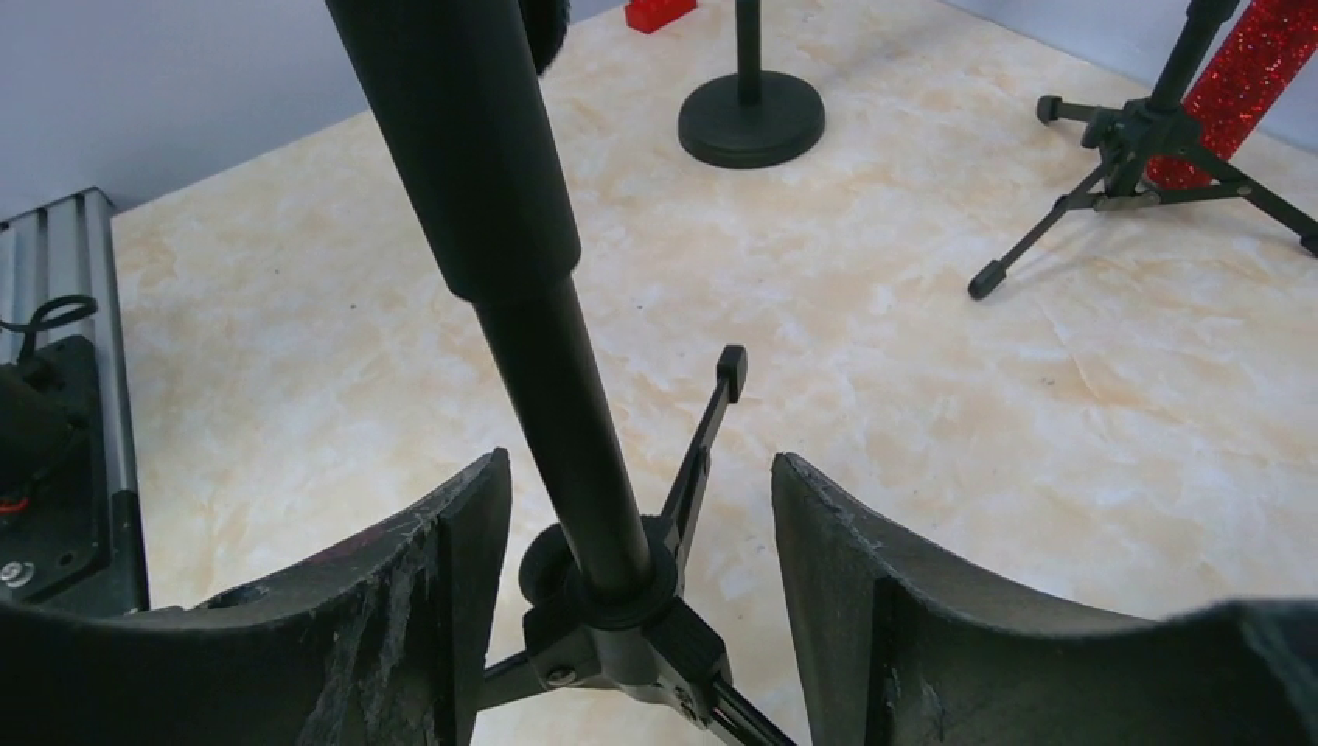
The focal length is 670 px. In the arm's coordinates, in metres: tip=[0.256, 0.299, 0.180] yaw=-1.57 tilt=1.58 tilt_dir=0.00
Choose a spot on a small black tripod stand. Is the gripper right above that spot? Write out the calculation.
Small black tripod stand: pixel (1150, 131)
Where the gripper would land: (693, 690)
Gap right in the image ≈ 0.257 m
Gap up in the image ≈ 0.244 m
Image right, in the arm's axes = (cos(yaw), sin(yaw)) = (cos(-1.57), sin(-1.57)) = (0.001, -1.000)
Image up, in the arm's axes = (-sin(yaw), cos(yaw)) = (1.000, 0.001)
Move = gap right × image right + gap up × image up = 0.257 × (0.001, -1.000) + 0.244 × (1.000, 0.001) = (0.244, -0.257) m
New position = tip + move = (0.256, 0.299) + (0.244, -0.257) = (0.500, 0.042) m
Distance to move = √(0.244² + (-0.257)²) = 0.354 m
Lined up (within 0.02 m)? 0.354 ≥ 0.02, so no
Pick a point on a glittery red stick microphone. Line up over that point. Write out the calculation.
Glittery red stick microphone: pixel (1270, 45)
Where the gripper would land: (693, 690)
Gap right in the image ≈ 0.310 m
Gap up in the image ≈ 0.263 m
Image right, in the arm's axes = (cos(yaw), sin(yaw)) = (cos(-1.57), sin(-1.57)) = (0.001, -1.000)
Image up, in the arm's axes = (-sin(yaw), cos(yaw)) = (1.000, 0.001)
Move = gap right × image right + gap up × image up = 0.310 × (0.001, -1.000) + 0.263 × (1.000, 0.001) = (0.263, -0.310) m
New position = tip + move = (0.256, 0.299) + (0.263, -0.310) = (0.519, -0.011) m
Distance to move = √(0.263² + (-0.310)²) = 0.407 m
Already lined up (within 0.02 m)? 0.407 ≥ 0.02, so no
